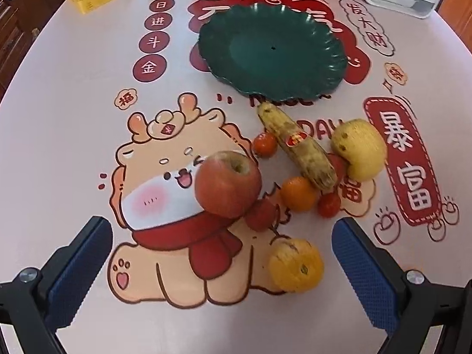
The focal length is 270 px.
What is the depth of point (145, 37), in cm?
44.0
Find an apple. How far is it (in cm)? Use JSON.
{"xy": [226, 180], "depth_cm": 24.6}
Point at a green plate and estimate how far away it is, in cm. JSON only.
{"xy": [277, 53], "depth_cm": 40.1}
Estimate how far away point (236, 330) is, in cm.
22.0
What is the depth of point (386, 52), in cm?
43.0
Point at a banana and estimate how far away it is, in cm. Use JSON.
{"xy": [296, 143], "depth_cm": 28.4}
